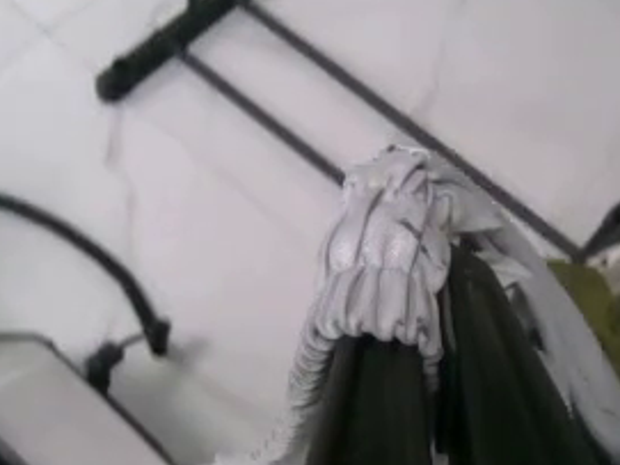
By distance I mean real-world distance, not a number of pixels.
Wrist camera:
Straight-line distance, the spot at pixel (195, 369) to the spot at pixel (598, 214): 26 inches.
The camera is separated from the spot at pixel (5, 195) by 44 inches.
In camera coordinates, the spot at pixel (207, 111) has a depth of 47 inches.
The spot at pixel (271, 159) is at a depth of 46 inches.
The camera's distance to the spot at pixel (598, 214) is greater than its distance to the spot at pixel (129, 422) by 15 inches.
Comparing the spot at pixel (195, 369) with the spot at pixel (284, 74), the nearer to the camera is the spot at pixel (195, 369).
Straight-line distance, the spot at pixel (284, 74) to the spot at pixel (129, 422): 26 inches.
